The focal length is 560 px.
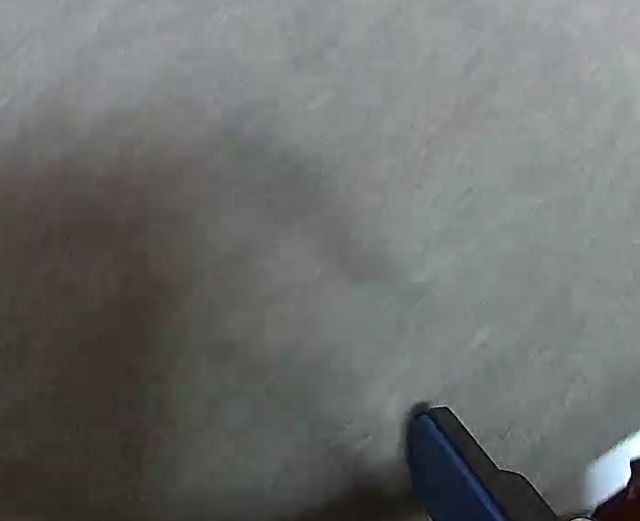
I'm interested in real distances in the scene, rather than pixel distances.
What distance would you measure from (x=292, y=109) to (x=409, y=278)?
0.132 feet

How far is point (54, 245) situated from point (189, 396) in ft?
0.13

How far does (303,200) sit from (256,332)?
0.03m

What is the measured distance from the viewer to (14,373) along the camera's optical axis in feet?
0.31

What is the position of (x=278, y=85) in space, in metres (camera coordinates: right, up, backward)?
(-0.007, 0.035, -0.110)

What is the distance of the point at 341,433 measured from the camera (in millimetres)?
106

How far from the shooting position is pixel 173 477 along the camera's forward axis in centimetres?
9.9

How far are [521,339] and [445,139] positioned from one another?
0.147 ft

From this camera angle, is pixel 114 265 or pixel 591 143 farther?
pixel 591 143

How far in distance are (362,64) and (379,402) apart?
0.224 feet

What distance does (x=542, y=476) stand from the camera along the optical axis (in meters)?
0.12

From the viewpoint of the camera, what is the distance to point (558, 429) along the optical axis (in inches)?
4.70

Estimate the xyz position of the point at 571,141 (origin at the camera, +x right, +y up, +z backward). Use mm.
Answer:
(61, 27, -123)

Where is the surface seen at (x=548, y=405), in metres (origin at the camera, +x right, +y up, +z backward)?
(0.053, -0.032, -0.118)

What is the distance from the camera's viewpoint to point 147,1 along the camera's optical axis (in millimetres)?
111

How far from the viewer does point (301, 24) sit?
4.49 inches

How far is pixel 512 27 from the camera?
126 mm

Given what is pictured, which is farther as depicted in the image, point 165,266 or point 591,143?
point 591,143

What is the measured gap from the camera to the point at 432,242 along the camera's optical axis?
11.3 centimetres

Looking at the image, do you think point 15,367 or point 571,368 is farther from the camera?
point 571,368
